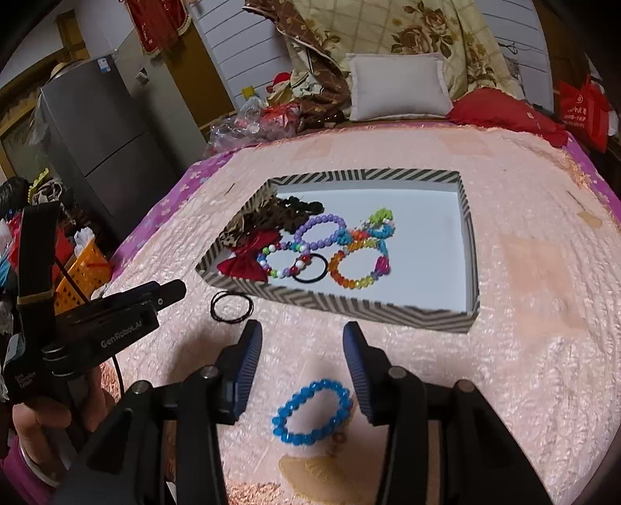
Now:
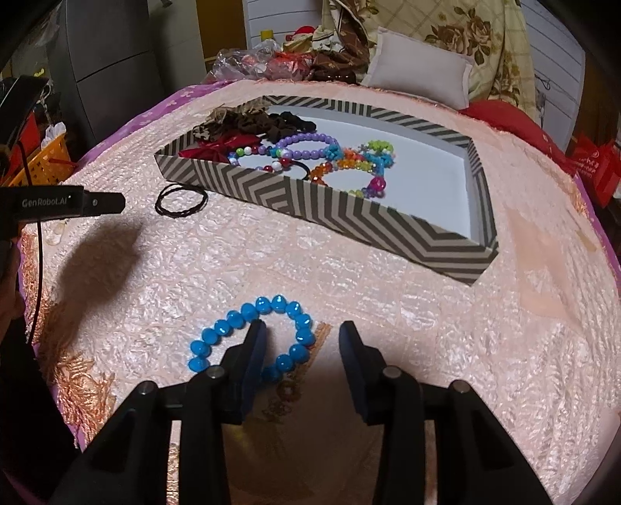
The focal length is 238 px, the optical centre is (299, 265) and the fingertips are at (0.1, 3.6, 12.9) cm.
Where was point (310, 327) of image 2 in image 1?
[348, 395]
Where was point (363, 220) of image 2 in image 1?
[372, 311]
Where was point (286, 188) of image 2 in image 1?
[312, 297]
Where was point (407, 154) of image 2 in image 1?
[405, 210]
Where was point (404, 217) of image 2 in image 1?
[400, 307]
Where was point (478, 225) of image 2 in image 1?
[469, 280]
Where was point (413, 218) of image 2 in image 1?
[406, 307]
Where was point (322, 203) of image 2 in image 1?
[341, 305]
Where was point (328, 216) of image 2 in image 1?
[348, 311]
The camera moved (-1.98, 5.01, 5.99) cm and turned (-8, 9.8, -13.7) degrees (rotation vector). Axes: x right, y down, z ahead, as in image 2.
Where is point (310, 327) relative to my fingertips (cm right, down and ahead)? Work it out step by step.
Same point in image 1: (348, 395)
Lens distortion: too large to triangulate
Depth ≈ 12.6 cm
Right of the camera = (x − centre x) × depth / focal length = (310 − 299) × 12.6 / 238 = 0.6 cm
Down from the camera = (y − centre y) × depth / focal length = (327 − 265) × 12.6 / 238 = 3.3 cm
Offset = (right, down, depth) − fingertips = (0.6, 3.3, 12.6) − (0.1, 3.6, 12.9) = (0.5, -0.3, -0.3) cm
Between the fingers? yes
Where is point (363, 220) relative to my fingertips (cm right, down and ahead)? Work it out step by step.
Same point in image 1: (372, 311)
Lens distortion: too large to triangulate
Depth ≈ 14.6 cm
Right of the camera ≈ 4.0 cm
Down from the camera ≈ -2.9 cm
Offset = (right, down, depth) − fingertips = (4.0, -2.9, 14.6) − (0.1, 3.6, 12.9) = (3.9, -6.5, 1.7) cm
Between the fingers? no
